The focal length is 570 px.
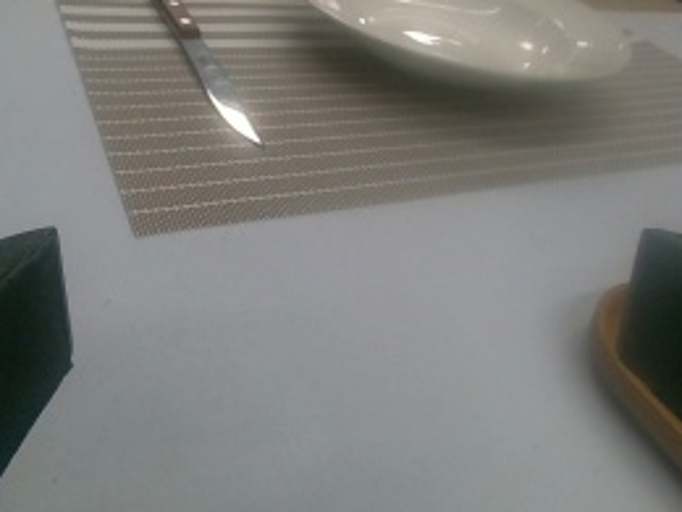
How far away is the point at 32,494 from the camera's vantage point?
5.09 inches

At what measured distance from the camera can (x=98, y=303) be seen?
173 mm

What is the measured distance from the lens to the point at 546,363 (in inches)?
7.79

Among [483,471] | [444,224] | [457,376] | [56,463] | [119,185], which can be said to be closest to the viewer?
[56,463]

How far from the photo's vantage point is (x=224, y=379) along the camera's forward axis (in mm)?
164

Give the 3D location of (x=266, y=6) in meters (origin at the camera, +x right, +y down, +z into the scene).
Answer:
(-0.052, -0.172, 0.385)

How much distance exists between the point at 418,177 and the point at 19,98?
185mm

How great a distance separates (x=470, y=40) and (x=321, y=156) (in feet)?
0.619

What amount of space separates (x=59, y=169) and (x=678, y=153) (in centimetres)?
33.4

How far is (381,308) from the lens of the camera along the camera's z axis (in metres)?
0.199

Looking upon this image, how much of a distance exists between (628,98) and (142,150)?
32.4 centimetres

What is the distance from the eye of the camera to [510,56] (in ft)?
1.250

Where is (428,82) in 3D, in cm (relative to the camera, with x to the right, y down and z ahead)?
(5.1, -10.3, 34.3)

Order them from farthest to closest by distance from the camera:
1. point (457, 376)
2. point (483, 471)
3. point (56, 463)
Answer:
point (457, 376)
point (483, 471)
point (56, 463)

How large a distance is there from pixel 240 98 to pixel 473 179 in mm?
122

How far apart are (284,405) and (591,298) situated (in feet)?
0.434

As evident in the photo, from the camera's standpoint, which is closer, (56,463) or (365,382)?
(56,463)

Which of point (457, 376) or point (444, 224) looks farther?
point (444, 224)

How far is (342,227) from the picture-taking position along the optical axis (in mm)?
227

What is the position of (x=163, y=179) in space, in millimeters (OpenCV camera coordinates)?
(-71, -31, 222)

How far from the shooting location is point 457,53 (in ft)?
1.212

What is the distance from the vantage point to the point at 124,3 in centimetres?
34.1

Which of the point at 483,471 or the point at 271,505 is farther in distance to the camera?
the point at 483,471
